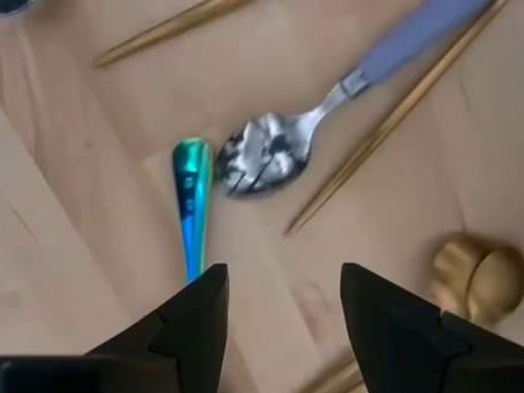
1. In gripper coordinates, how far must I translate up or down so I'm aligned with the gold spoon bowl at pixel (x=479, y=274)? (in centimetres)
down 3.5 centimetres
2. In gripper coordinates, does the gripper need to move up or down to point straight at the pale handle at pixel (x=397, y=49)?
up
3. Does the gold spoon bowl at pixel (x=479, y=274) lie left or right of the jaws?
right
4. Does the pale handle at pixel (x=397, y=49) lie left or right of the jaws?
right
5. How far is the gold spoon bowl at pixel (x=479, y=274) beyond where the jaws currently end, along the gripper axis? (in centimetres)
roughly 6.1 centimetres
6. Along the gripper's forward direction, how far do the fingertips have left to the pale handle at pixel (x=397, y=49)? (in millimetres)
roughly 71 millimetres
